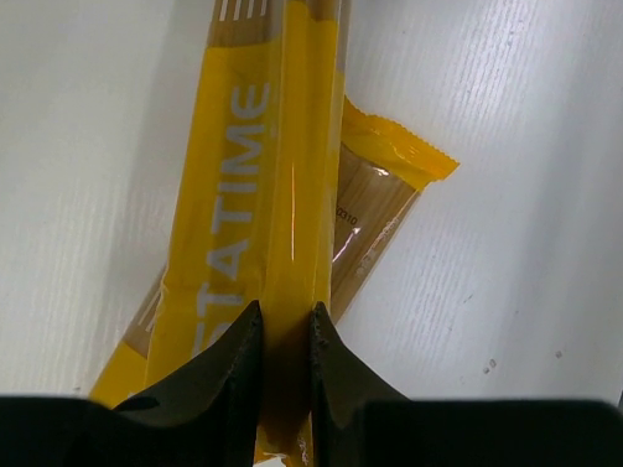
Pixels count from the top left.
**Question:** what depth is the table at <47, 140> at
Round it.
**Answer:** About 0.23 m.

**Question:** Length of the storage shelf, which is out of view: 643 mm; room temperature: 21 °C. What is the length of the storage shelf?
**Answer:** The storage shelf is 643 mm long.

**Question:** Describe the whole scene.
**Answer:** Yellow packets with clear sections lie crossed over each other on a plain white surface. A dark gripper reaches in from the bottom of the view, with its fingers around the upper packet. Large pale letters run along that packet.

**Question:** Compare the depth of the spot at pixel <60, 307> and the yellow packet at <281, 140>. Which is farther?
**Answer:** The spot at pixel <60, 307>.

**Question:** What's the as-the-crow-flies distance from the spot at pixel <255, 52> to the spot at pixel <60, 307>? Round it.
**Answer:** About 0.15 m.

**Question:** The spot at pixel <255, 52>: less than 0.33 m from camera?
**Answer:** Yes.

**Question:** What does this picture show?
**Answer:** It shows a dark gripper at a yellow packet that lies across another one on a white surface.

